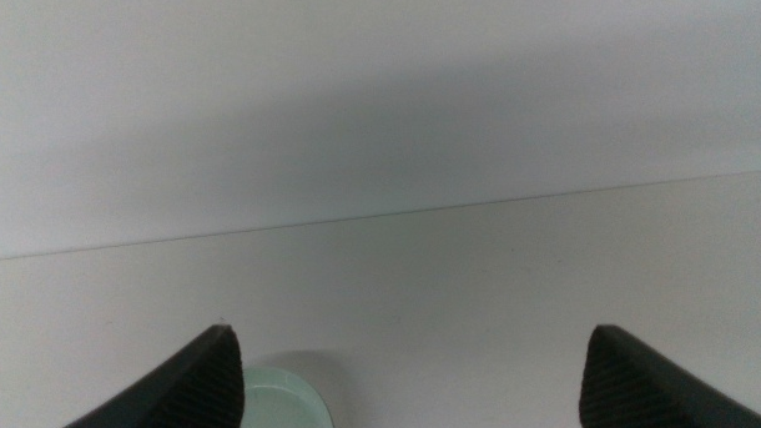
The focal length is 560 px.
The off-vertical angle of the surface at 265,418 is 87°.
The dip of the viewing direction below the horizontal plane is 42°.
